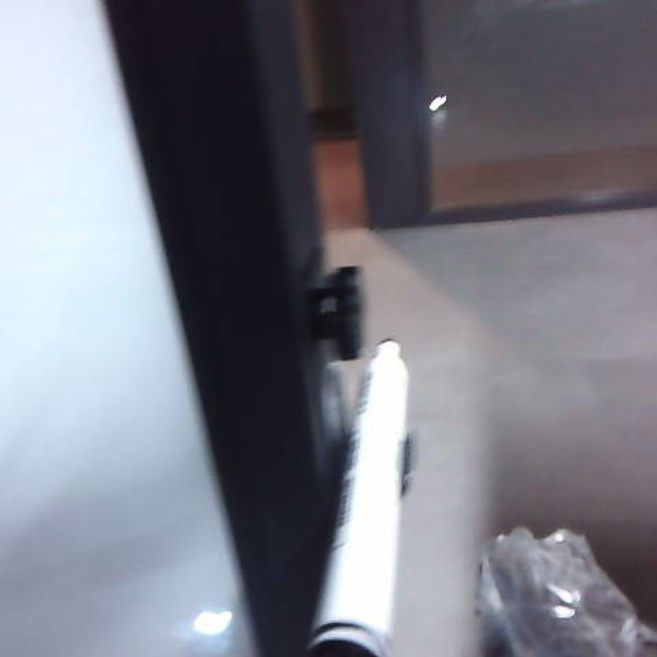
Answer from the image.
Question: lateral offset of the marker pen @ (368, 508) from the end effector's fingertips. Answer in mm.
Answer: right: 28 millimetres

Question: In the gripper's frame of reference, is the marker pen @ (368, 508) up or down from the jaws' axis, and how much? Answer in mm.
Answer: down: 44 millimetres

